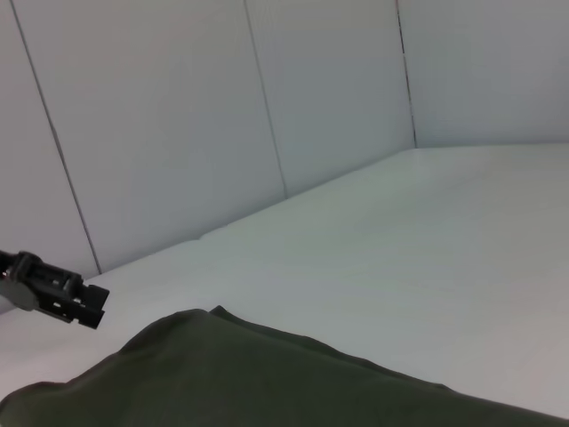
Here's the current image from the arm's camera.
Which is the far one, the point at (463, 139) or the point at (362, 253)? Answer in JSON.
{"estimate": "point at (463, 139)"}
Depth difference? the point at (55, 149) vs. the point at (410, 354). Report lengths in inches. Answer in JSON.
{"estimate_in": 14.4}
Is the point at (404, 21) more distant from the camera than 100 inches? Answer in JSON.
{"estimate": false}
From where this photo was taken, how far away is the point at (478, 236)? Report lengths in inches. Answer in JSON.
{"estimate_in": 25.5}
Tell me how far into the scene the point at (85, 33) sits, measured from the camera. Report lengths in inches. Answer in JSON.
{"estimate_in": 31.6}
